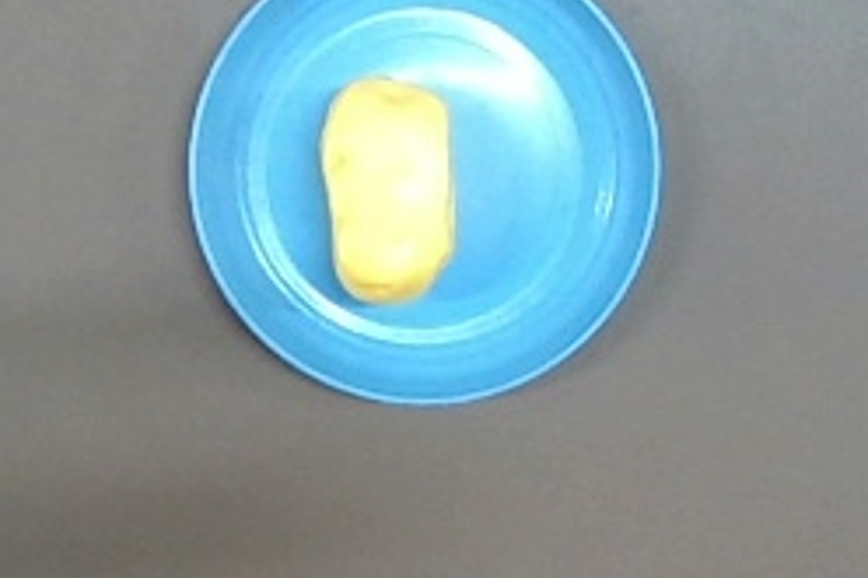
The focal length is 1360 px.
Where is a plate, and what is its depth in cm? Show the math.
Position in the image: (456, 15)
Edges: (190, 169), (659, 169)
Apparent size = 659 - 190 = 469 px
Actual size ≈ 19.8 cm
Depth = focal length * actual size / apparent size = 1360 * 19.8 / 469 = 57.4 cm
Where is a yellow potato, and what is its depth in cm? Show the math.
Position in the image: (386, 138)
Edges: (388, 78), (388, 303)
Apparent size = 303 - 78 = 225 px
Actual size ≈ 9.1 cm
Depth = focal length * actual size / apparent size = 1360 * 9.1 / 225 = 55.0 cm
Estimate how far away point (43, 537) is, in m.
0.615
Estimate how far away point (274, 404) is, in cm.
60.6
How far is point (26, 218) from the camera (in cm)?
59.5
